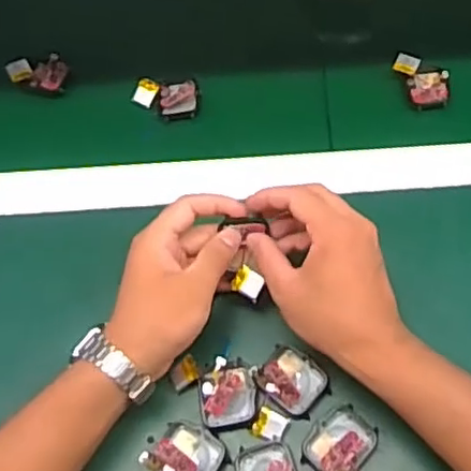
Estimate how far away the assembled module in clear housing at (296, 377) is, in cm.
47.2
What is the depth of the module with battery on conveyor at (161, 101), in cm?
61.5
